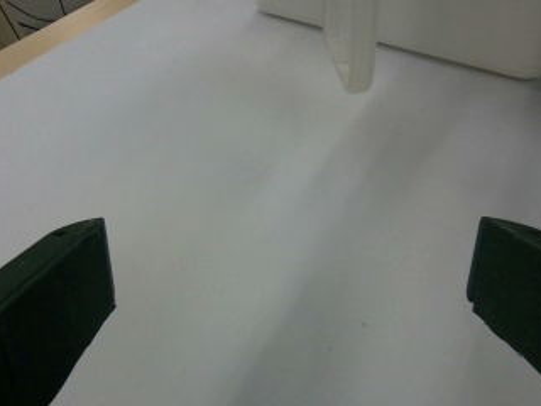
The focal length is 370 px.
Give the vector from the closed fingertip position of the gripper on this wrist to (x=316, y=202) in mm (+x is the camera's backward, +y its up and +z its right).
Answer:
(-108, 8, 21)

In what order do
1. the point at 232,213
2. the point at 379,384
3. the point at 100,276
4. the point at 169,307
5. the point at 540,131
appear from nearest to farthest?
the point at 100,276, the point at 379,384, the point at 169,307, the point at 232,213, the point at 540,131

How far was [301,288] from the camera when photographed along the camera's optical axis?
0.187 meters

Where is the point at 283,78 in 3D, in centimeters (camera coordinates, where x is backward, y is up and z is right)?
(-30.2, 10.2, 1.0)

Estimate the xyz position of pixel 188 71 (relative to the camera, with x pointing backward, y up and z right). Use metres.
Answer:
(-0.314, 0.113, -0.071)

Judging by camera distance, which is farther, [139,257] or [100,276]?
[139,257]

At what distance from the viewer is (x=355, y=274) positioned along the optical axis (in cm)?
19.1

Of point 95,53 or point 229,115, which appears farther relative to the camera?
point 95,53

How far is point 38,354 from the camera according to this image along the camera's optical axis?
0.063 meters

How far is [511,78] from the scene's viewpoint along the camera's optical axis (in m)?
0.287

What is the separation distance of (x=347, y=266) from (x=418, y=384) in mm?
62

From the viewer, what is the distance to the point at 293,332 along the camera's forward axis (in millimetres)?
173

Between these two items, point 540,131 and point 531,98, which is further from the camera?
point 531,98

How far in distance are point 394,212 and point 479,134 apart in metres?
0.095

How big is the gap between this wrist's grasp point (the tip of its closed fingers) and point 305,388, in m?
0.086

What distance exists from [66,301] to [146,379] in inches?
4.35

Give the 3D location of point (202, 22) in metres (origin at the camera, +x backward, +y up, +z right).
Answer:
(-0.370, 0.183, -0.070)

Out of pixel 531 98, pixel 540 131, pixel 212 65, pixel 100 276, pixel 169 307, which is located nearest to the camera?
pixel 100 276

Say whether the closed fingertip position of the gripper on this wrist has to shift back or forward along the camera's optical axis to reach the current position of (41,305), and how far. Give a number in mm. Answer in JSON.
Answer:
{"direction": "back", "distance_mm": 50}

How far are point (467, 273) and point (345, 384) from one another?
86 millimetres

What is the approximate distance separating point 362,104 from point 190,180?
14.1cm

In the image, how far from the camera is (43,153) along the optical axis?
25.7cm

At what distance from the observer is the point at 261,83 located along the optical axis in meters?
0.299

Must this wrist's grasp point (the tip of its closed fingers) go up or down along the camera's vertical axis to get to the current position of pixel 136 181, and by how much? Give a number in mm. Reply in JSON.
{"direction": "up", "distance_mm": 21}

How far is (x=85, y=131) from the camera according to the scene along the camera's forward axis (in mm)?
270

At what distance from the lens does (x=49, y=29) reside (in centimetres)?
41.9
